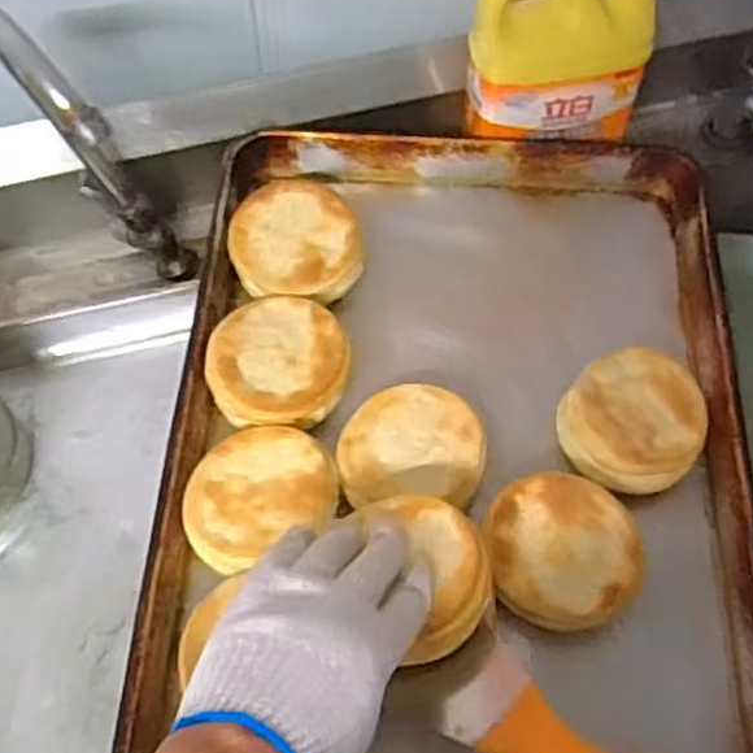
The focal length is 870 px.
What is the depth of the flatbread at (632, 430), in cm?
62.9
